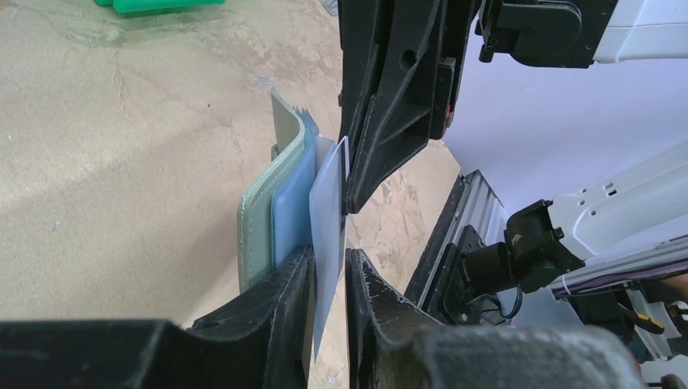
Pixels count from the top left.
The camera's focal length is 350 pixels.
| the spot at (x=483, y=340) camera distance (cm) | 3.2 |
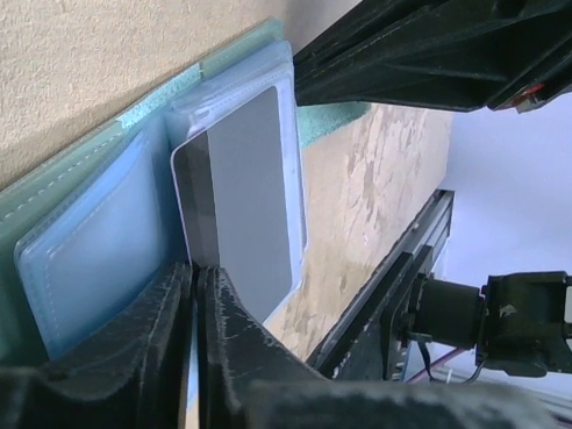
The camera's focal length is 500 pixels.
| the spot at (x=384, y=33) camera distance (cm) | 17.9 |
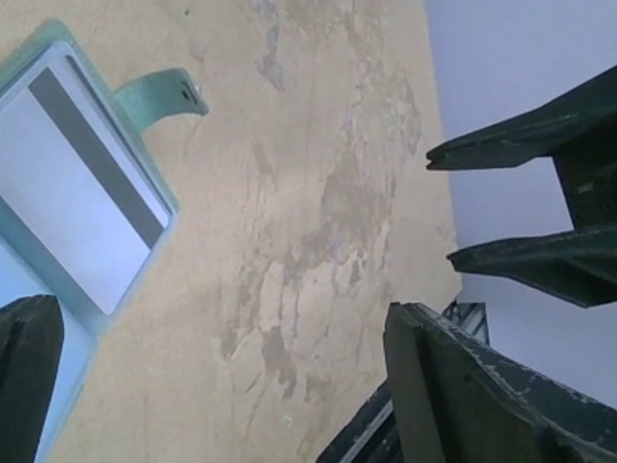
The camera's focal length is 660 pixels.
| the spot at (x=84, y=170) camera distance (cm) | 24.4 |
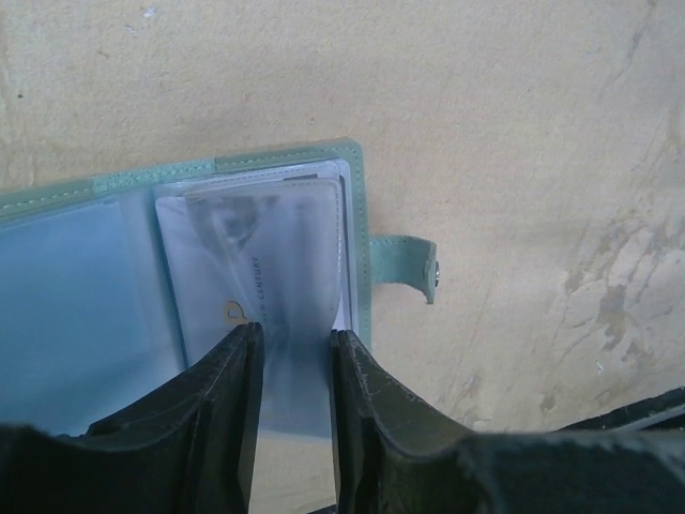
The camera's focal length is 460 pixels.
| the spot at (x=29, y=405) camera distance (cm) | 14.4 |
